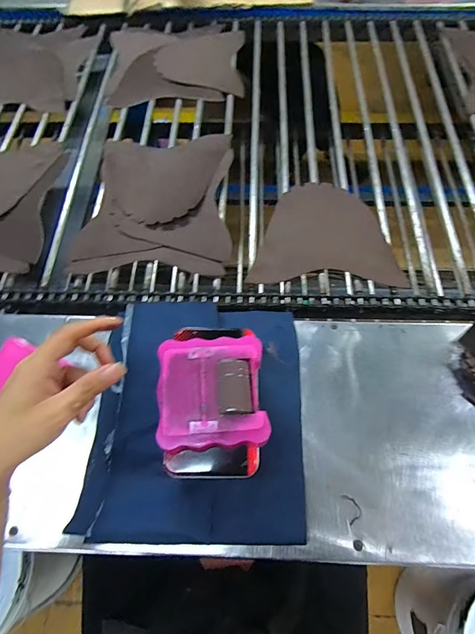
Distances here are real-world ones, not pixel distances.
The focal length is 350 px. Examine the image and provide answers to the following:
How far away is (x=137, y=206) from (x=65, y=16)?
2.203 ft

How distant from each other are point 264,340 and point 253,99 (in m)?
0.577

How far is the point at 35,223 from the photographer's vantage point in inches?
25.17

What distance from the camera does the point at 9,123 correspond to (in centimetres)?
74.4

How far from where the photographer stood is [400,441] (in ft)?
1.462

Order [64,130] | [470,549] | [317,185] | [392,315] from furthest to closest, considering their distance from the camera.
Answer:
[64,130], [317,185], [392,315], [470,549]

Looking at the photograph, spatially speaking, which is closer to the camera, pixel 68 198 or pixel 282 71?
pixel 68 198

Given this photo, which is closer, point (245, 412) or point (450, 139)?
point (245, 412)

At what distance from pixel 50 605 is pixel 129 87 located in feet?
4.461

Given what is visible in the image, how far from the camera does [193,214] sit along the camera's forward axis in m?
0.612

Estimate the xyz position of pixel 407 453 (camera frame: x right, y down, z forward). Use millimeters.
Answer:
(214, 171, 439)

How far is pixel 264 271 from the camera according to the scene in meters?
0.574

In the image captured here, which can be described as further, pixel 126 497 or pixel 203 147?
pixel 203 147

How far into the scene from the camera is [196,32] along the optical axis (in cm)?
87.6

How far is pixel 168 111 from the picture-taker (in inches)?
29.80

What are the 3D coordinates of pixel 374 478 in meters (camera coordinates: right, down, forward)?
(0.169, 0.199, 0.429)

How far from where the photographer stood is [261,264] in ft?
1.899

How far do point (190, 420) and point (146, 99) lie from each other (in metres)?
0.733

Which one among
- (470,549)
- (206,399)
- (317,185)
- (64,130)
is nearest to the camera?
(206,399)

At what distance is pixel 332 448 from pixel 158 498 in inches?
8.76

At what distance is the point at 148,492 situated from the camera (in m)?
0.421

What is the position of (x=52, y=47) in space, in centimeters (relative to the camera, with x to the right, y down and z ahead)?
(-44.9, -65.7, 84.9)

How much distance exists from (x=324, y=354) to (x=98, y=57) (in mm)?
879
